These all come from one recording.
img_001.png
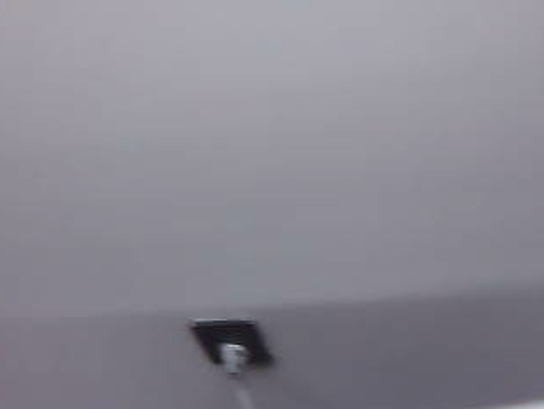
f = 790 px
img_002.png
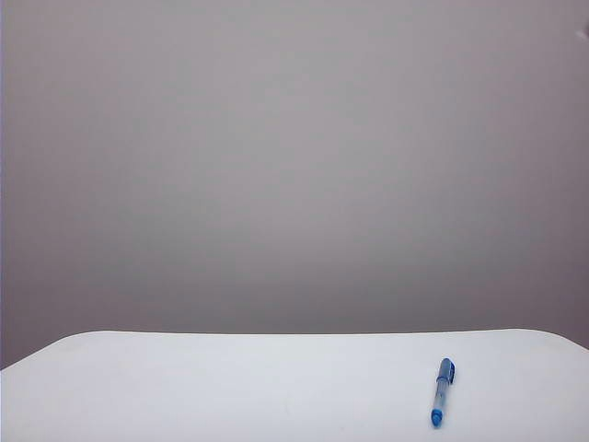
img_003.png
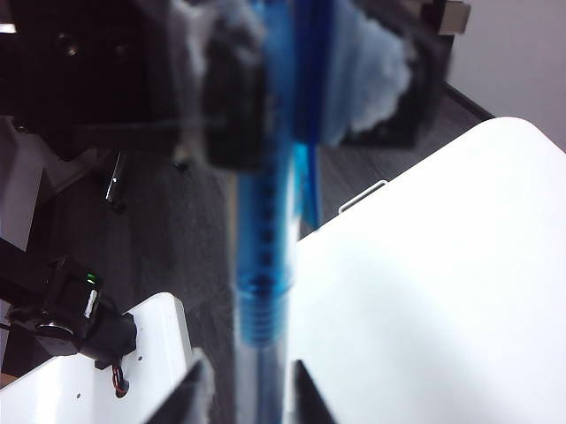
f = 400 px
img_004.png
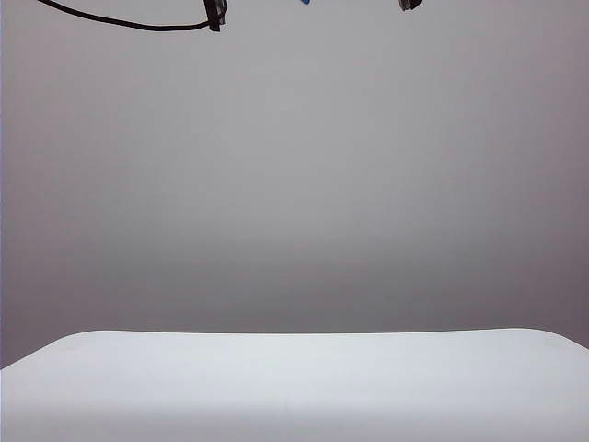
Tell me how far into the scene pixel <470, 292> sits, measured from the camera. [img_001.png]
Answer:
Depth: 90.4 cm.
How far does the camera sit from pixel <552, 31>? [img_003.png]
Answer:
Close to 91.8 cm.
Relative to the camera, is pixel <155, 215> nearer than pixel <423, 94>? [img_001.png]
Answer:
no
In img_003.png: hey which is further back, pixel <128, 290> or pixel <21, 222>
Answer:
Pixel <21, 222> sits farther back.
